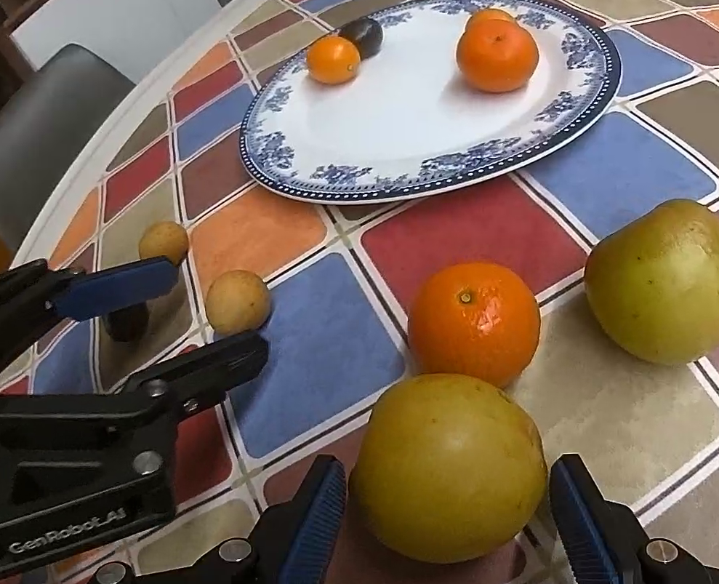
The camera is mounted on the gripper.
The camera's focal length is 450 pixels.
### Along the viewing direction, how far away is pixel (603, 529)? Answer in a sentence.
Pixel (603, 529) lies at roughly 0.067m from the camera.

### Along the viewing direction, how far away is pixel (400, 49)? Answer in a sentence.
Pixel (400, 49) lies at roughly 0.265m from the camera.

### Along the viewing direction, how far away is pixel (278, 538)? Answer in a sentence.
Pixel (278, 538) lies at roughly 0.079m from the camera.

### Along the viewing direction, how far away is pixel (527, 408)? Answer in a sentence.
Pixel (527, 408) lies at roughly 0.127m from the camera.

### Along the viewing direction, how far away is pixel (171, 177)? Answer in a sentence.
Pixel (171, 177) lies at roughly 0.284m from the camera.

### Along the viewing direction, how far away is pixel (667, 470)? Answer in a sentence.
Pixel (667, 470) lies at roughly 0.100m from the camera.

